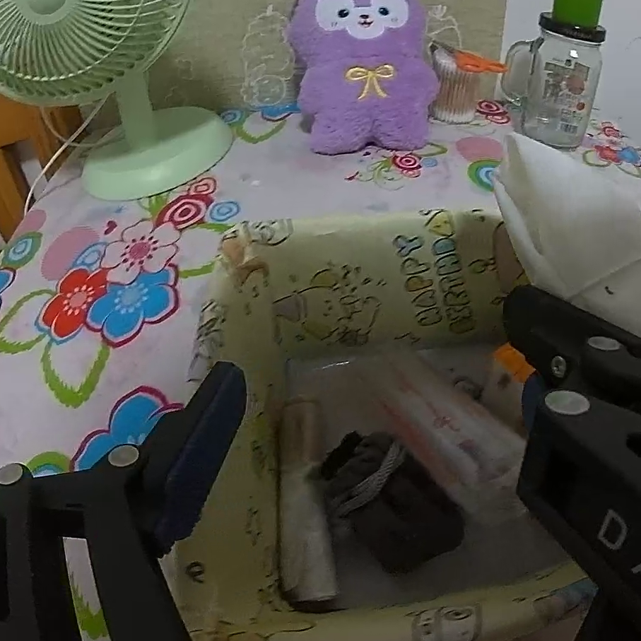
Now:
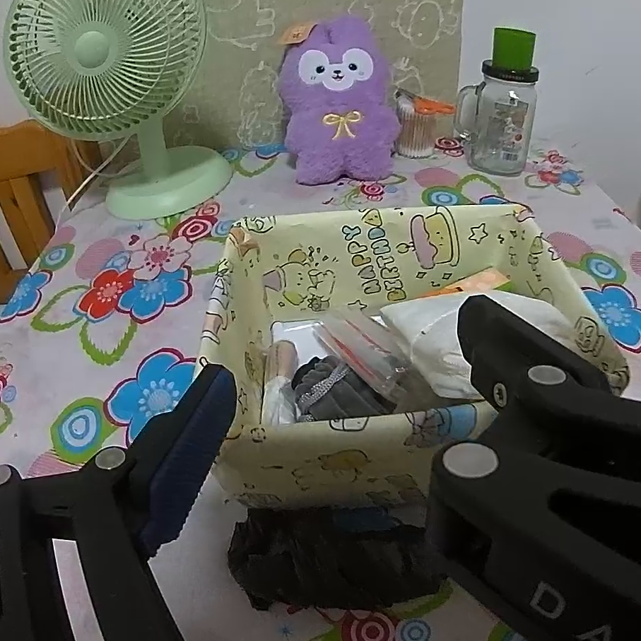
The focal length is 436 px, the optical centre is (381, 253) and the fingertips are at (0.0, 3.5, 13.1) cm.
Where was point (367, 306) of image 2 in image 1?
[422, 340]
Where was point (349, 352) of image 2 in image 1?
[404, 425]
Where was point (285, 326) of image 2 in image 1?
[305, 366]
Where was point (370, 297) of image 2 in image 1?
[426, 329]
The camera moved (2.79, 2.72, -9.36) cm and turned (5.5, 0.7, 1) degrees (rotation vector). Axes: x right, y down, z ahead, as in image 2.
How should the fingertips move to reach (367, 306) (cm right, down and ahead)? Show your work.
Same point in image 1: (422, 340)
Lens distortion: small
Corrected for the turn = (422, 340) rotated by (-5.5, -0.7, -1) degrees = (419, 384)
Shift in y = 384 - 306 = 78 px
Pixels from centre = 384 - 253 = 131 px
Depth = (focal length * move down - pixels from centre * move ahead) / shift = (436 * 2.72 - 131 * (-9.36)) / 78 = (1185.92 - (-1226.16)) / 78 = 2412.08 / 78 = 30.9 cm
Right of the camera = (x - centre x) * depth / focal length = (367 - 381) * 30.9 / 436 = -1.0 cm
Down from the camera = (y - centre y) * depth / focal length = (306 - 253) * 30.9 / 436 = 3.8 cm
Offset = (right, down, depth) - fingertips = (-1.0, 3.8, 30.9) - (0.0, 3.5, 13.1) = (-1.0, 0.3, 17.8) cm
Between the fingers? no
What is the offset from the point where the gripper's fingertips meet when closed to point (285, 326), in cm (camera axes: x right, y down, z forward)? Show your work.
Same point in image 1: (305, 366)
Lens distortion: small
Corrected for the turn = (305, 366) rotated by (-5.5, -0.7, -1) degrees = (300, 414)
Shift in y = 414 - 326 = 88 px
Pixels from centre = 414 - 253 = 161 px
Depth = (focal length * move down - pixels from centre * move ahead) / shift = (436 * 2.72 - 161 * (-9.36)) / 88 = (1185.92 - (-1506.96)) / 88 = 2692.88 / 88 = 30.6 cm
Right of the camera ~ -6.9 cm
Down from the camera ~ 5.2 cm
Offset = (right, down, depth) - fingertips = (-6.9, 5.2, 30.6) - (0.0, 3.5, 13.1) = (-6.9, 1.7, 17.5) cm
Between the fingers? no
